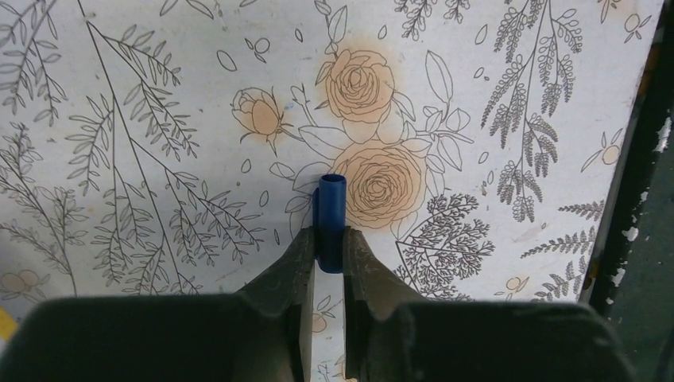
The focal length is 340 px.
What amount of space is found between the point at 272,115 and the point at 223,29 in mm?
33

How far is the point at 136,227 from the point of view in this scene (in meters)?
0.14

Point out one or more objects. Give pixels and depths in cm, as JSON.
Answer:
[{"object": "blue cap", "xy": [332, 198], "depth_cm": 13.5}]

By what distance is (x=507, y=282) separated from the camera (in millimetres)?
171

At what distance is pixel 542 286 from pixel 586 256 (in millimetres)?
25

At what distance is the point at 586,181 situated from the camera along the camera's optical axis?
0.15 meters

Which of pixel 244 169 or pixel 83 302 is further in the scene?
pixel 244 169

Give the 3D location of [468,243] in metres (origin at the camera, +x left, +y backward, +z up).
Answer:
(-0.061, -0.160, -0.023)

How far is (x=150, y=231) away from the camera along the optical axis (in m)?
0.14

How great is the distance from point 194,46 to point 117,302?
109 mm

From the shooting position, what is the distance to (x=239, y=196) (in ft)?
0.47

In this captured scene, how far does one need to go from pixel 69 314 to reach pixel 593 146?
179 mm

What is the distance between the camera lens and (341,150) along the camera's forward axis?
138 millimetres

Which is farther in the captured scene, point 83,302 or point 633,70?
point 633,70

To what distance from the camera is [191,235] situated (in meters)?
0.15

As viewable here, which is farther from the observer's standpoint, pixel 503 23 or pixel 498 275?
pixel 498 275

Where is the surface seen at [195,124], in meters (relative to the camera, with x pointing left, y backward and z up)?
(0.054, -0.129, 0.027)

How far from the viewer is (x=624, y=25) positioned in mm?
127
